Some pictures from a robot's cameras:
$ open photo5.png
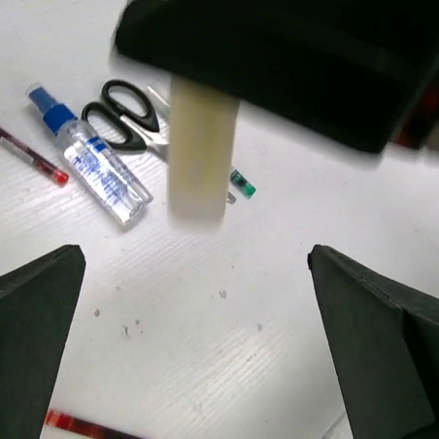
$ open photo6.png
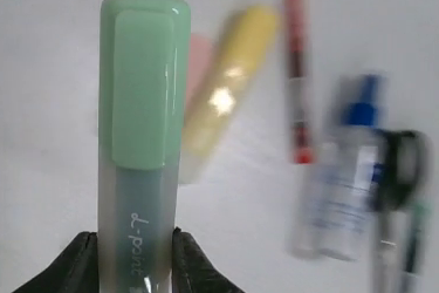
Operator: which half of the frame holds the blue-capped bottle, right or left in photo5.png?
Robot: Left.
